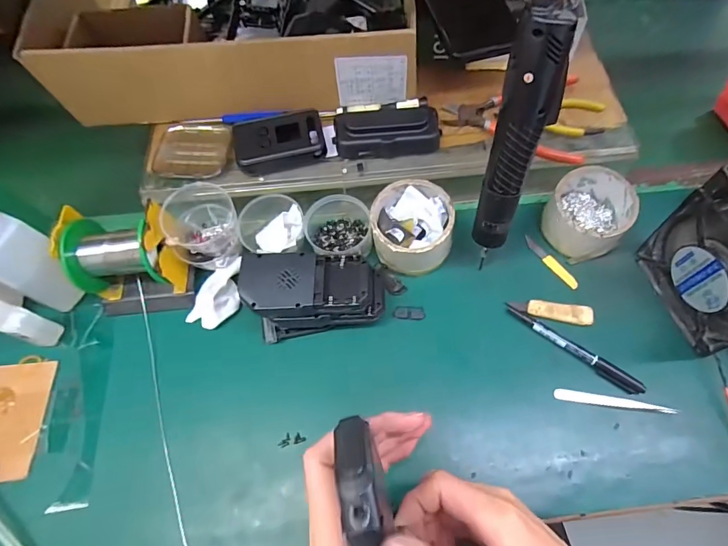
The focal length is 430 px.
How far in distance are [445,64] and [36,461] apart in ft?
1.831

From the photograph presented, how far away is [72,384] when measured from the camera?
438 mm

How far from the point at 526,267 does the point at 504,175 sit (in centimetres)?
12.8

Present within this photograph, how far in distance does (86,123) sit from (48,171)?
137 millimetres

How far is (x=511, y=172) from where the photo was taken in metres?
0.343

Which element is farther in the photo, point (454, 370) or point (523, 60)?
point (454, 370)

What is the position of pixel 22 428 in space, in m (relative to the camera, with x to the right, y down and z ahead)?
(-0.297, 0.137, 0.419)

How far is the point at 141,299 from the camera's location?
45.5cm

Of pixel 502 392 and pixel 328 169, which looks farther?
pixel 328 169

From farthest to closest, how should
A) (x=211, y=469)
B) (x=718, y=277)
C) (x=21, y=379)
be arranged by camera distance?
(x=21, y=379)
(x=211, y=469)
(x=718, y=277)

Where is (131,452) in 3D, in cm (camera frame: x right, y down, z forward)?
(-19.9, 15.5, 40.0)

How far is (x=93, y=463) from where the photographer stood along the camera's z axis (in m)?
0.401

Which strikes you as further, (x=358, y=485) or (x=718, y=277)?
(x=718, y=277)

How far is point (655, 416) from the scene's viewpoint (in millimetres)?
361

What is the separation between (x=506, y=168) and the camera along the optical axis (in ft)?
1.117

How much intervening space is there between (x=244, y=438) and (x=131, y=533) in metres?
0.107

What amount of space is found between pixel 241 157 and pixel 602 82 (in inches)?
15.65

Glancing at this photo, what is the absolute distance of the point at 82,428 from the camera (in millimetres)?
417

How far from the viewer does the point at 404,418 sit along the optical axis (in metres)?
0.276

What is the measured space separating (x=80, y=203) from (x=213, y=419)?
0.369 m

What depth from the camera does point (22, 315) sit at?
0.419 meters

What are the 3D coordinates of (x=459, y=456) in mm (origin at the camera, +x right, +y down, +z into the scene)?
(85, 161, 373)

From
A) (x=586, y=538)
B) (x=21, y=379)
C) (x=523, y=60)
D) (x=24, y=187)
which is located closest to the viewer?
(x=523, y=60)
